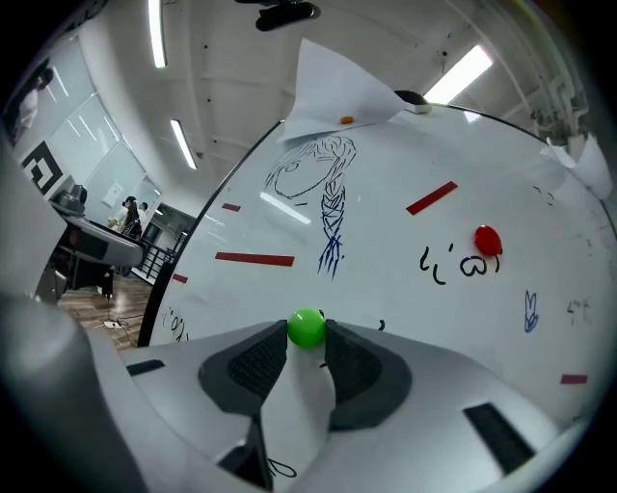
distance to the spot at pixel [264, 233] minus distance to the whiteboard at pixel [405, 279] (inches)	2.9
distance to the spot at pixel [239, 129] minus distance to the round green magnet at pixel [306, 328] (inches)	86.4
distance to the spot at pixel [201, 194] minus distance to the spot at pixel [319, 378] (inches)	126.5
